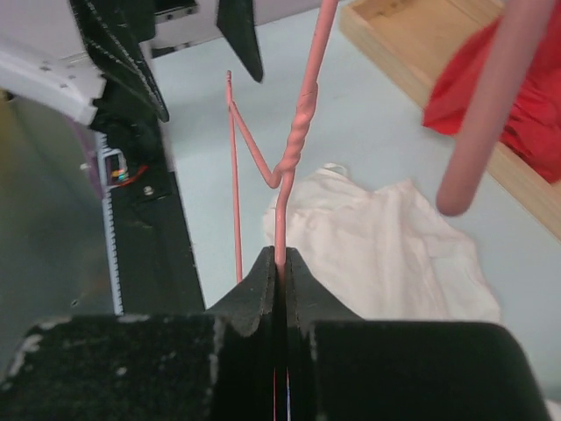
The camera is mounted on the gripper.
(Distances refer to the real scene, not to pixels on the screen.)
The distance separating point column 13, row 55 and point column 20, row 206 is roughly 28.2 cm.
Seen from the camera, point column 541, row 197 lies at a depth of 46.7 cm.
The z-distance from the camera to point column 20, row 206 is 58.8 cm.
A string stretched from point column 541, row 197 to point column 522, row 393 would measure 55.1 cm.
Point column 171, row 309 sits 49.2 cm from the camera.
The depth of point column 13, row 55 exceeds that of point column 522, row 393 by 38.2 cm.
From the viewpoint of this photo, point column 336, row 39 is 68.0 cm away.
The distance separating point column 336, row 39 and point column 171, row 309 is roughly 58.4 cm.
